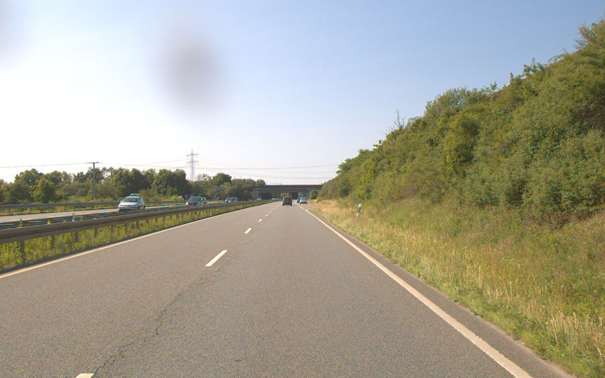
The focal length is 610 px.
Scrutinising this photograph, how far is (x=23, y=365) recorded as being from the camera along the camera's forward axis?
543 centimetres

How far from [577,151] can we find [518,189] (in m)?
3.10

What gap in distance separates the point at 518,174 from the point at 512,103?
7.19 m

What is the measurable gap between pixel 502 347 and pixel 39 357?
4.56m

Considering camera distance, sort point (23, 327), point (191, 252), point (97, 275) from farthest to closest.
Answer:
point (191, 252), point (97, 275), point (23, 327)

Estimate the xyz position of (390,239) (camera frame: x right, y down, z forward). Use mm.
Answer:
(2572, 1413, 17800)

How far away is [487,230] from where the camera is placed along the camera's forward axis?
18847mm

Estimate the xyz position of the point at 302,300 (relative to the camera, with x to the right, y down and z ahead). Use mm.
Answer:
(5, 1554, 8897)

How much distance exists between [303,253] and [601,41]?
11625 mm

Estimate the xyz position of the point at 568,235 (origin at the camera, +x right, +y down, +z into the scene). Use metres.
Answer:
(6.20, 1.02, 14.18)

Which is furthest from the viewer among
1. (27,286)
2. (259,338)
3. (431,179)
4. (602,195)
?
(431,179)

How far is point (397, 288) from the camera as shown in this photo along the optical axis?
404 inches

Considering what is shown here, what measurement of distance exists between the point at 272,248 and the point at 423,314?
9995 millimetres

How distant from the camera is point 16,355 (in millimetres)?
5753

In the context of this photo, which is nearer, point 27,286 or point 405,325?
point 405,325

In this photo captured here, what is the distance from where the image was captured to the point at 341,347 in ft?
19.9

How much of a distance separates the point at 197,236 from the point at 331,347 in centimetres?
1734

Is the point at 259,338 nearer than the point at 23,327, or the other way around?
the point at 259,338

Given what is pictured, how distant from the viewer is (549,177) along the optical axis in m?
16.8

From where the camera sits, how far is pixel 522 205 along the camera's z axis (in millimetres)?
17028

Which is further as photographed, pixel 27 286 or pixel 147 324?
pixel 27 286

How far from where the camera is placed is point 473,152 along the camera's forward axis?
25.1m

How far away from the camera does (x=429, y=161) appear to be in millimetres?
32901
